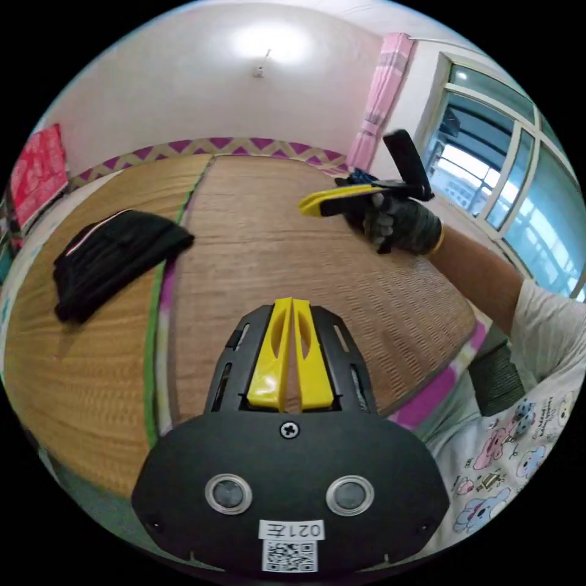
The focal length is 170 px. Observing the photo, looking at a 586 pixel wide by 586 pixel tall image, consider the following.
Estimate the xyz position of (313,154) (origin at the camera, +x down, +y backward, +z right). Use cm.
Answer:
(-161.7, -154.0, 19.9)

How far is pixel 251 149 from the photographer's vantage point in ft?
4.382

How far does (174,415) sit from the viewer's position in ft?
0.519

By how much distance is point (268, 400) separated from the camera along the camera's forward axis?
6.1cm

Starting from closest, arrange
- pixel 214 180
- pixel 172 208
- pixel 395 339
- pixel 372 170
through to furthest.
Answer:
pixel 395 339, pixel 172 208, pixel 214 180, pixel 372 170

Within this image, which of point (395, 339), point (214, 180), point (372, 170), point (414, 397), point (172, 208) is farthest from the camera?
point (372, 170)

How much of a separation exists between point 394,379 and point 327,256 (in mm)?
323

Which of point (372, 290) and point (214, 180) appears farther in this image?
point (214, 180)

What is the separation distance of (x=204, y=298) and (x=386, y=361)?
13.72 inches

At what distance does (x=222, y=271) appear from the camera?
0.329 meters

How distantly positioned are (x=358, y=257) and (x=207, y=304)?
0.399m

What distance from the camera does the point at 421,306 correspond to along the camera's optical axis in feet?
1.319

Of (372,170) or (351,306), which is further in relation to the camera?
(372,170)

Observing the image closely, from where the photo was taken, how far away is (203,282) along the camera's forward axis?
302 mm

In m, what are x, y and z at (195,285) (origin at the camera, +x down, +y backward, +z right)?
(-0.023, -0.294, -0.191)

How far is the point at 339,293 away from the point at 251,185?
68.0 centimetres

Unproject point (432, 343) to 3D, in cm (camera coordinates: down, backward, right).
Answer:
(11.1, -32.9, 33.0)

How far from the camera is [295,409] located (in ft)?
0.637

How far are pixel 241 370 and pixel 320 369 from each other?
0.116 ft

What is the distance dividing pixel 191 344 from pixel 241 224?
1.162 feet

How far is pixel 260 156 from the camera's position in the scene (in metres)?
1.349

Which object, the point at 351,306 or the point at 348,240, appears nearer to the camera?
the point at 351,306

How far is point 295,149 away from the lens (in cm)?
145.4
